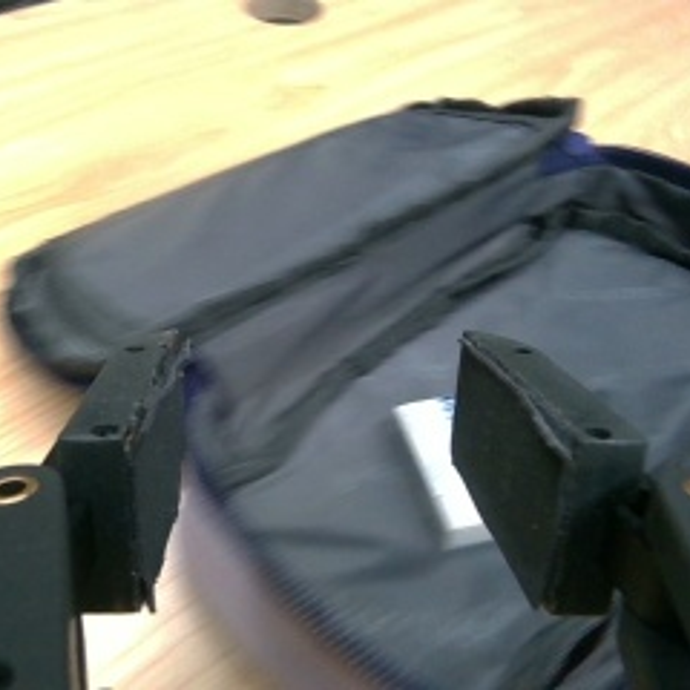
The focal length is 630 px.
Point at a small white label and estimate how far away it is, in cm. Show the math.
Pixel: (426, 415)
Endpoints: (421, 399), (461, 543)
Span in the image = √((461 - 421)² + (543 - 399)²) = 149 px
Real span ≈ 4.6 cm
Distance from the camera = focal length · real span / span in the image = 630 · 4.6 / 149 = 19.4 cm
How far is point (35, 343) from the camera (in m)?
0.182
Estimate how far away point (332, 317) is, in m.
0.198
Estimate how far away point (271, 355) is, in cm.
18.6
